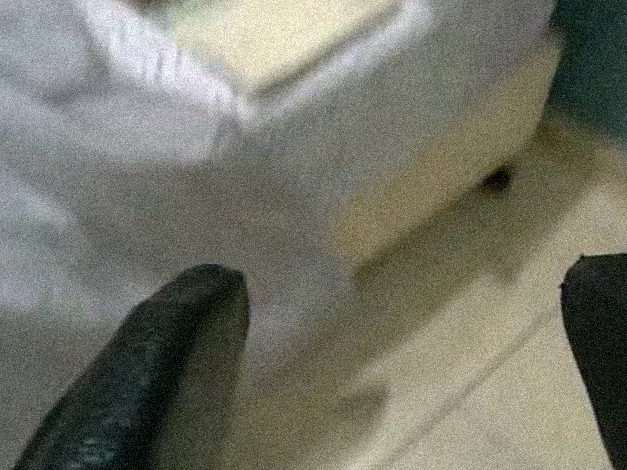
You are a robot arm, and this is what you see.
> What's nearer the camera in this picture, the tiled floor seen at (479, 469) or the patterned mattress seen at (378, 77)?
The patterned mattress.
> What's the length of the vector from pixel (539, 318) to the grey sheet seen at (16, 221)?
Around 27.3 inches.
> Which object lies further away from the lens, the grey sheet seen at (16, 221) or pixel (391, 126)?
Pixel (391, 126).
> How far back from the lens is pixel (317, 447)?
Around 31.5 inches.
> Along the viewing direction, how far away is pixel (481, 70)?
Around 28.9 inches.
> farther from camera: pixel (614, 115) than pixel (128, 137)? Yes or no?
Yes.
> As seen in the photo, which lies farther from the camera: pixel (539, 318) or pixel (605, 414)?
Pixel (539, 318).
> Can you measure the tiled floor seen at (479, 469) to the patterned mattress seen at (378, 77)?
Around 20.6 inches.
